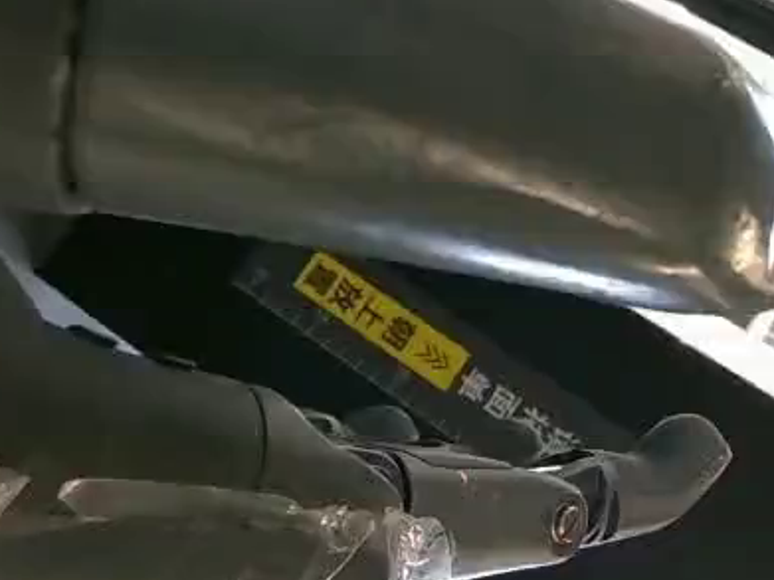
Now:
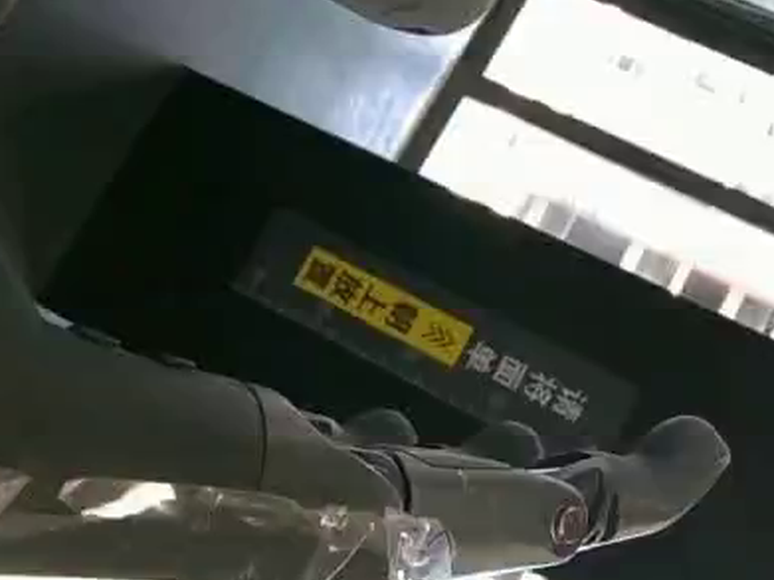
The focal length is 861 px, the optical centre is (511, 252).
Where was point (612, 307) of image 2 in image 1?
[613, 349]
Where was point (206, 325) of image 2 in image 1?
[203, 319]
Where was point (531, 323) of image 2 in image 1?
[529, 355]
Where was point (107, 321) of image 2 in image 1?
[106, 303]
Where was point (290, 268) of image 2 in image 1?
[291, 270]
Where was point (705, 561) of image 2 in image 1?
out of view
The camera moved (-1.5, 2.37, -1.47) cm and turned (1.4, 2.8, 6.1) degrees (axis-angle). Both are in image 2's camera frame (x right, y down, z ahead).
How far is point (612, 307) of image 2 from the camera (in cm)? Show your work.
Same point in image 1: (613, 349)
Lens distortion: small
Corrected for the turn = (613, 349) rotated by (-1.4, -2.8, -6.1) degrees = (582, 361)
Parallax in y = 361 − 307 = 54 px
Pixels from centre = 361 − 252 = 109 px
Depth = (focal length × move down − pixels from centre × move ahead) ÷ parallax = (861 × 2.37 − 109 × (-1.47)) ÷ 54 = (2040.57 − (-160.23)) ÷ 54 = 2200.8 ÷ 54 = 40.8 cm
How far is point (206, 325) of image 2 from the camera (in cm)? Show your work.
Same point in image 1: (203, 319)
Lens distortion: small
Corrected for the turn = (203, 319) rotated by (-1.4, -2.8, -6.1) degrees = (164, 377)
Parallax in y = 377 − 325 = 52 px
Pixels from centre = 377 − 252 = 125 px
Depth = (focal length × move down − pixels from centre × move ahead) ÷ parallax = (861 × 2.37 − 125 × (-1.47)) ÷ 52 = (2040.57 − (-183.75)) ÷ 52 = 2224.32 ÷ 52 = 42.8 cm
